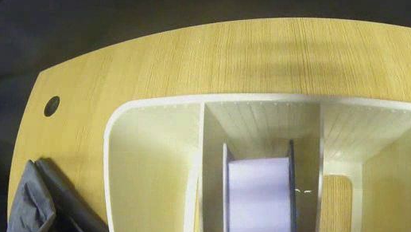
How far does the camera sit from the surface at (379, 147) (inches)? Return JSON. {"value_in": 8.3}
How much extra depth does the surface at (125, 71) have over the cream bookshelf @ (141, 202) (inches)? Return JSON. {"value_in": 10.0}
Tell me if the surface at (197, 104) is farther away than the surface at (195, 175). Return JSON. {"value": false}
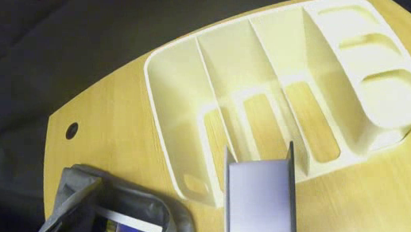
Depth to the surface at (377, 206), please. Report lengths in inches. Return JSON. {"value_in": 11.9}
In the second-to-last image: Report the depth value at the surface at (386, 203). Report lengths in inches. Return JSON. {"value_in": 7.7}
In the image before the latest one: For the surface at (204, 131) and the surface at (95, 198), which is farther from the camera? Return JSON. {"value": "surface at (95, 198)"}
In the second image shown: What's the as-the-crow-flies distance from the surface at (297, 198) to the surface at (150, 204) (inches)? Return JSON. {"value_in": 10.3}
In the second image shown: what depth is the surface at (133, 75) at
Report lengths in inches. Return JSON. {"value_in": 27.2}
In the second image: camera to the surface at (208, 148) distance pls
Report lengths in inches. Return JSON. {"value_in": 18.4}
